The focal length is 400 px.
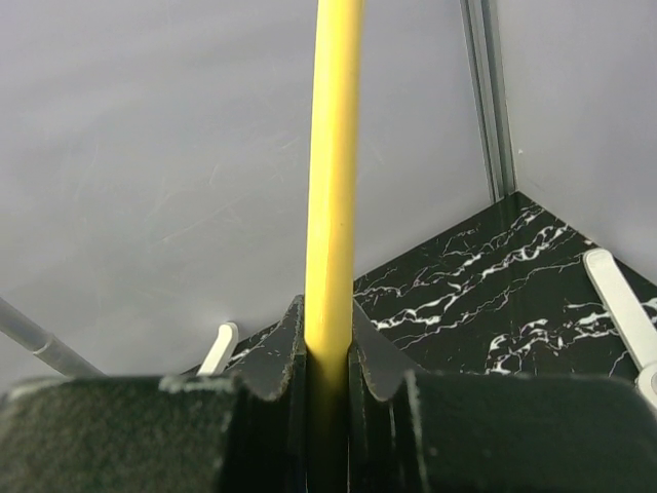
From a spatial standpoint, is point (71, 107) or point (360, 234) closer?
point (71, 107)

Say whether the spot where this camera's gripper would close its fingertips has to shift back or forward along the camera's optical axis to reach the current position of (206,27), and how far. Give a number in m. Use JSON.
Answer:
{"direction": "forward", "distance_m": 0.277}

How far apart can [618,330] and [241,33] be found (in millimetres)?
536

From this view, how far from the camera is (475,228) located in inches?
25.32

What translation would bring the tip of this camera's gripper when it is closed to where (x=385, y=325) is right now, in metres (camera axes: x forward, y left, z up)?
(0.432, -0.078, -0.088)

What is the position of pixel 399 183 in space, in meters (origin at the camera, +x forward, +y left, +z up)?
(0.609, -0.102, 0.102)

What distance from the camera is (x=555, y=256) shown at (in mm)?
553

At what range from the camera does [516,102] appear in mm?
544

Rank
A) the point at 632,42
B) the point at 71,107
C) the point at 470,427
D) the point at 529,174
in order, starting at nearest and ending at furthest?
1. the point at 470,427
2. the point at 632,42
3. the point at 71,107
4. the point at 529,174

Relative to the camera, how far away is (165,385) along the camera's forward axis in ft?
0.108

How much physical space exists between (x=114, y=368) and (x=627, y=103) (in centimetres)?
76.9

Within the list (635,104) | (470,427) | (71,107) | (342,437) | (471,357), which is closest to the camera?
(470,427)

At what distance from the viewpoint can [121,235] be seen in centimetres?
52.9

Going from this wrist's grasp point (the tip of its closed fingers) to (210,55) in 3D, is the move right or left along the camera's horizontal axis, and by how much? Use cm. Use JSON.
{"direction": "left", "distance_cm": 13.3}

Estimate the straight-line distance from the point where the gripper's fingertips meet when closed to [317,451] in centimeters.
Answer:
6.3

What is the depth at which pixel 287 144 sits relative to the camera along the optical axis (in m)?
0.525

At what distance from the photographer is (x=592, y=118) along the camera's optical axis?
43.3 cm

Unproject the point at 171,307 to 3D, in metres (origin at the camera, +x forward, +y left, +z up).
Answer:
(0.616, 0.247, -0.087)

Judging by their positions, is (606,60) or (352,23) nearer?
(352,23)

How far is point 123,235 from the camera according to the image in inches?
20.84

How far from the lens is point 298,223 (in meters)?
0.597

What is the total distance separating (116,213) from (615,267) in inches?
24.52

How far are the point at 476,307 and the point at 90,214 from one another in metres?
0.516

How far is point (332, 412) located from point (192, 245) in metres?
0.516

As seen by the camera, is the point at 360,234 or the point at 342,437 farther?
the point at 360,234

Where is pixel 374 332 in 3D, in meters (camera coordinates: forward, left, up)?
(0.105, -0.011, -0.021)
